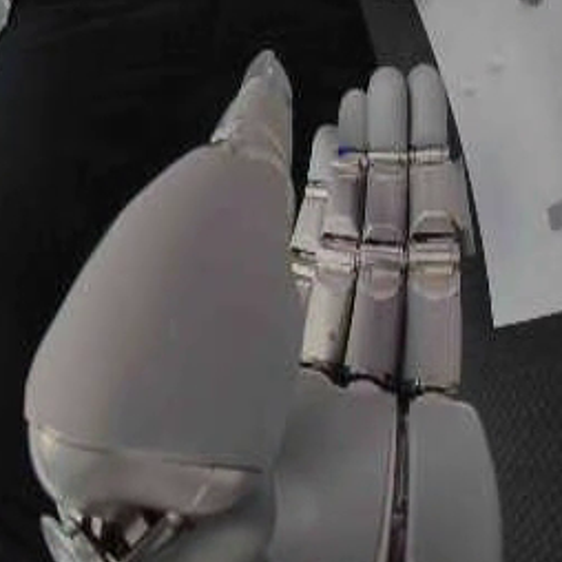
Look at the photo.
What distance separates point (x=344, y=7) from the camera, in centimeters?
80.9 cm
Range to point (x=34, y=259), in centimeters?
72.7 cm
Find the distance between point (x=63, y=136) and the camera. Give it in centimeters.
79.0 cm
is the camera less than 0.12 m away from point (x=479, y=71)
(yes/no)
no
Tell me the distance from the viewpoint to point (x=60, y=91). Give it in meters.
0.824 m
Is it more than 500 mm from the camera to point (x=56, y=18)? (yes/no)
yes
